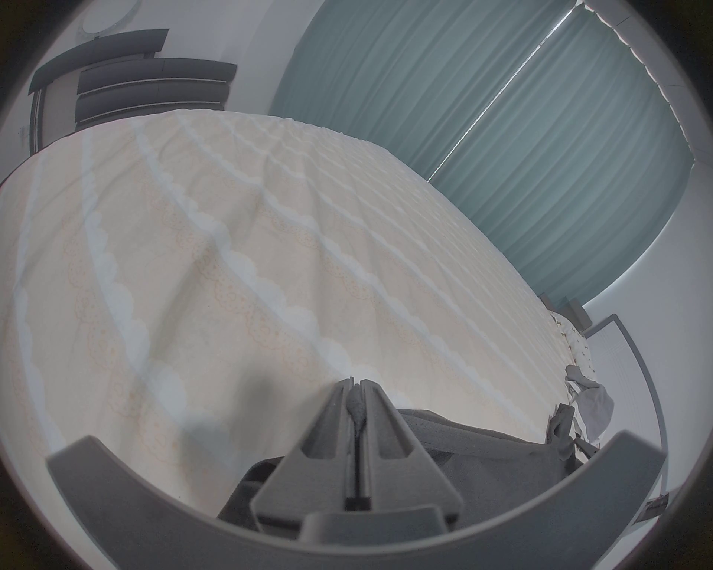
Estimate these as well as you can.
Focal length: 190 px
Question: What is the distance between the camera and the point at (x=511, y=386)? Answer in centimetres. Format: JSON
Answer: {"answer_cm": 20.1}

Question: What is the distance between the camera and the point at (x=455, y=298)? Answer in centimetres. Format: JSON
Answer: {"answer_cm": 24.7}

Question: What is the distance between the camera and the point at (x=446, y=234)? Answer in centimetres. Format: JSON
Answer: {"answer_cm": 42.5}

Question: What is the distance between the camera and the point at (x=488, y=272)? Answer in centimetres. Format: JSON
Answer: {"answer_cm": 45.1}

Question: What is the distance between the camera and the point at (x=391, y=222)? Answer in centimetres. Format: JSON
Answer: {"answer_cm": 28.7}

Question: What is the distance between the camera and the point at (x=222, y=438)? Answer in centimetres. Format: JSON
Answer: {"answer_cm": 6.1}

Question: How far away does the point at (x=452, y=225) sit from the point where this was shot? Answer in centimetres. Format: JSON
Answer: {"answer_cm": 52.4}

